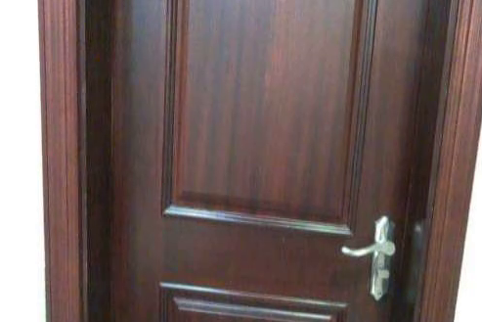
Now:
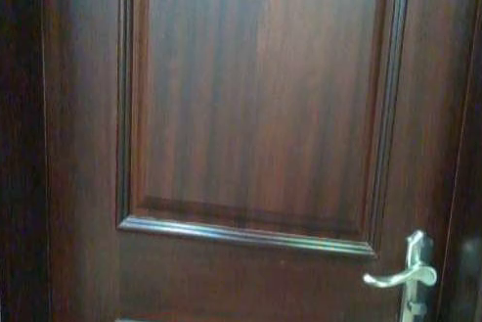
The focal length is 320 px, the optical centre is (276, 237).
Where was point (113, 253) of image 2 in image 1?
[159, 233]
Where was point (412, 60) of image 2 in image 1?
[377, 91]
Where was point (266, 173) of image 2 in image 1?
[271, 174]
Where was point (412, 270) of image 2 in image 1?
[378, 244]
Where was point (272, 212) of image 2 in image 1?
[275, 203]
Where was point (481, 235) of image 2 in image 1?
[423, 217]
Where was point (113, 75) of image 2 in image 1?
[161, 104]
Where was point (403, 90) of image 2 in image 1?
[371, 113]
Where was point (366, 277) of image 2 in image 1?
[345, 249]
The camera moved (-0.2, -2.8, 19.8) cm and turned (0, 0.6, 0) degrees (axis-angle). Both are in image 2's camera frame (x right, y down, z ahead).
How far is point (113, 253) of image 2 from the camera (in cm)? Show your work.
In image 1: (159, 233)
Lens distortion: small
Without the rotation = (159, 233) rotated by (0, -0.6, 0) degrees = (155, 233)
Parallax in x = 155 − 113 = 42 px
Pixels from centre = 155 − 276 = -121 px
Depth = (focal length × move right − pixels from centre × move ahead) ÷ parallax = (320 × (-0.2) − (-121) × 19.8) ÷ 42 = (-64 − (-2395.8)) ÷ 42 = 2331.8 ÷ 42 = 55.5 cm
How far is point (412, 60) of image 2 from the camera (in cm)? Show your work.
In image 1: (377, 91)
Lens distortion: small, but non-square pixels can throw off triangulation
Estimated depth ≈ 51.4 cm
